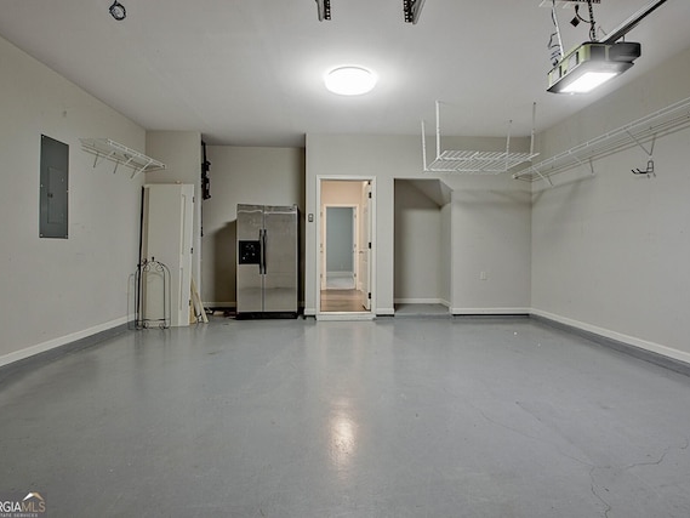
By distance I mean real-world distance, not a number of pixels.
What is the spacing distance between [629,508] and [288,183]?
5993mm

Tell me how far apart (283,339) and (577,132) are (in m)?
4.37

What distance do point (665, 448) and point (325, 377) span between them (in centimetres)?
214

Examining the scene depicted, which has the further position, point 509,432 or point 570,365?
point 570,365

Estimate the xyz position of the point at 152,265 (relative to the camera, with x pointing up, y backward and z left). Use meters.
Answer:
(-0.08, -5.21, 2.57)

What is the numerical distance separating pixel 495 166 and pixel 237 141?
13.4 ft

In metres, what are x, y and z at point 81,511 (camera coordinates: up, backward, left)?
(-0.96, -1.50, 1.00)

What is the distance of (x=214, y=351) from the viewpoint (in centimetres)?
394

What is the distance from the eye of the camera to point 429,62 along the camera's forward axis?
11.4 feet

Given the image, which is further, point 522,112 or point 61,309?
point 522,112

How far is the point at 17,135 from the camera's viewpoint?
330 cm

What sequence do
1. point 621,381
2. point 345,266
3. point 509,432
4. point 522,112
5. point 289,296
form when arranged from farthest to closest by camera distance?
point 345,266 > point 289,296 > point 522,112 > point 621,381 > point 509,432

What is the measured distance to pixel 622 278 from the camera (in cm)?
387

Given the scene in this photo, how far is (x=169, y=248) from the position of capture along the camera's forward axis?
205 inches

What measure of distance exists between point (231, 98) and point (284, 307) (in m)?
2.98

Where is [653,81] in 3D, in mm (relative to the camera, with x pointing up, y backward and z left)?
(1669, -3510, -2906)

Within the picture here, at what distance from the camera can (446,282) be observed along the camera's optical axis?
20.4ft

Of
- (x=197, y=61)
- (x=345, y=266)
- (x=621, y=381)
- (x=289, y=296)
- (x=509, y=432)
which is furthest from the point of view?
(x=345, y=266)

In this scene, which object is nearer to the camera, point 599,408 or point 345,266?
point 599,408

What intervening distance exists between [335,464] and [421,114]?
426 centimetres

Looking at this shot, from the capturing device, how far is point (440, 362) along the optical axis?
3.50 m

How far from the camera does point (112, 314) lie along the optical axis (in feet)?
15.4

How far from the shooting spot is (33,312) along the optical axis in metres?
3.47
